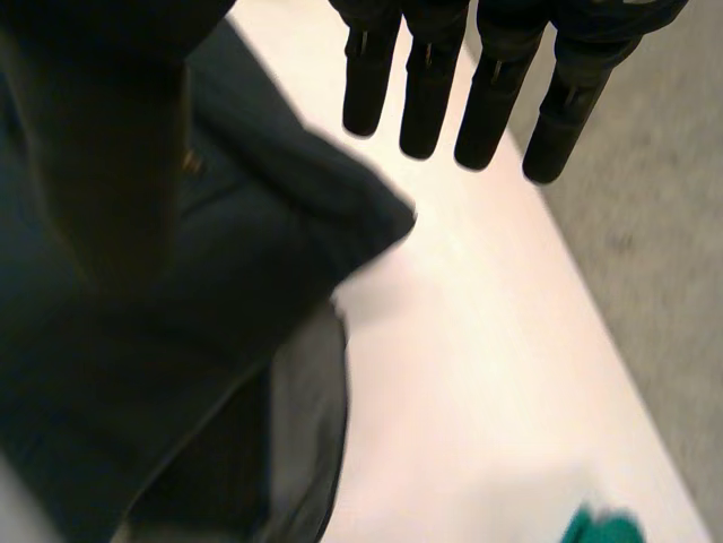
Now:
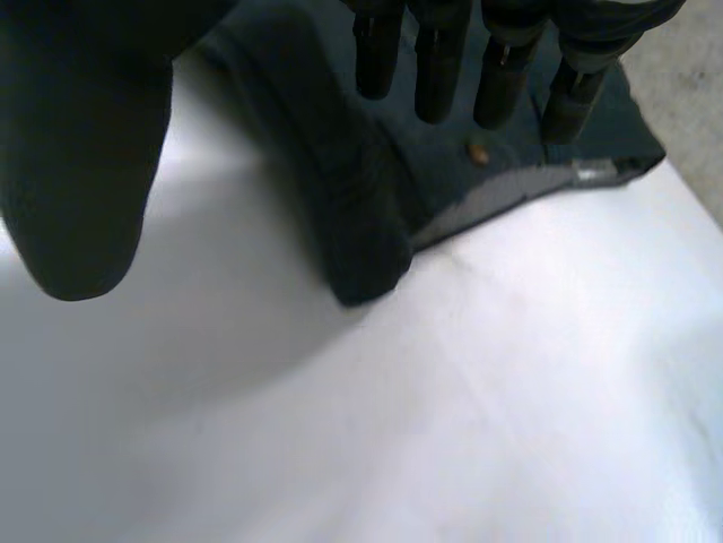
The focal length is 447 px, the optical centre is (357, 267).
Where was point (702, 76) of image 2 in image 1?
[629, 244]
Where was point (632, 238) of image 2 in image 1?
[513, 385]
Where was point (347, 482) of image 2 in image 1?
out of view
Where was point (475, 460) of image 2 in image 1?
out of view
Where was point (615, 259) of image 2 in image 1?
[484, 405]
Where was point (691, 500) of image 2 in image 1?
out of view
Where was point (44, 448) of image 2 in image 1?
out of view
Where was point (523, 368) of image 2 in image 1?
[351, 494]
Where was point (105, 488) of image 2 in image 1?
out of view
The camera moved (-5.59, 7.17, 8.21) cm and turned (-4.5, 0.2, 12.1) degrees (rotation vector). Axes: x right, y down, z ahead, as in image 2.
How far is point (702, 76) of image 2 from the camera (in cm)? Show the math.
In image 1: (629, 244)
Lens distortion: small
With the camera's turn undone = (629, 244) rotated by (4.5, -0.2, -12.1) degrees = (615, 152)
Shift in x = 615 - 702 = -87 px
Pixels from centre = 615 - 357 = 258 px
Depth = (focal length · move right - pixels from centre · move ahead) / shift = (447 · (-5.59) - 258 · 8.21) / (-87) = (-2498.73 - 2118.18) / (-87) = -4616.91 / (-87) = 53.1 cm
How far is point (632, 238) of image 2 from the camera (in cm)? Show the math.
In image 1: (513, 385)
Lens distortion: small
With the camera's turn undone = (513, 385) rotated by (4.5, -0.2, -12.1) degrees = (526, 314)
Shift in x = 526 - 632 = -106 px
Pixels from centre = 526 - 357 = 169 px
Depth = (focal length · move right - pixels from centre · move ahead) / shift = (447 · (-5.59) - 169 · 8.21) / (-106) = (-2498.73 - 1387.49) / (-106) = -3886.22 / (-106) = 36.7 cm
